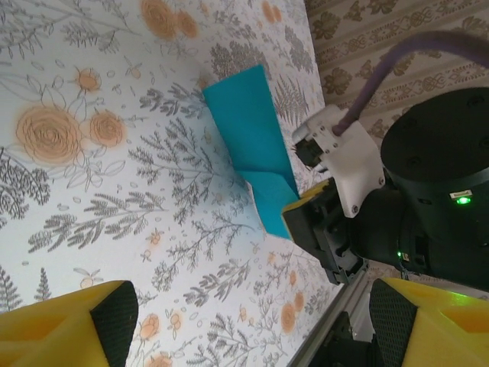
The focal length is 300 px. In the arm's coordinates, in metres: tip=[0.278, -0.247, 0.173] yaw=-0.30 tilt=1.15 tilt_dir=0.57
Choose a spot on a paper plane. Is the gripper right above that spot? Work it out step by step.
Paper plane: pixel (249, 131)
Going straight down, the gripper lands at: (41, 289)
Error right in the image ≈ 0.141 m
Error up in the image ≈ 0.149 m
Image right, in the arm's axes = (cos(yaw), sin(yaw)) = (cos(-0.30), sin(-0.30)) = (0.955, -0.296)
Image up, in the arm's axes = (-sin(yaw), cos(yaw)) = (0.296, 0.955)
Move = error right × image right + error up × image up = 0.141 × (0.955, -0.296) + 0.149 × (0.296, 0.955) = (0.179, 0.101) m
New position = tip + move = (0.278, -0.247) + (0.179, 0.101) = (0.457, -0.146) m
Distance to move = √(0.179² + 0.101²) = 0.206 m
Lined up (within 0.02 m)? 0.206 ≥ 0.02, so no
